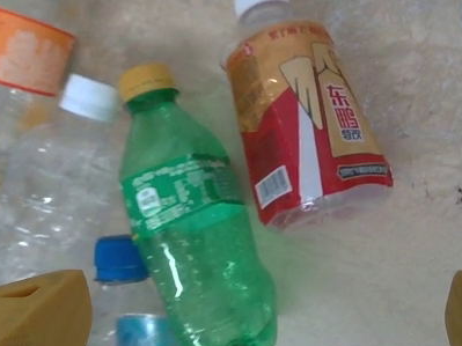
Suppose someone mistakenly exchanged the positions of the red-labelled bottle near 308,124 and the green bottle near 196,240. Would the green bottle near 196,240 end up on the right or left of the red-labelled bottle near 308,124 from this camera's view? -> right
Which has fewer pixel columns between it and the image's right edge: the red-labelled bottle near 308,124 or the green bottle near 196,240? -> the red-labelled bottle
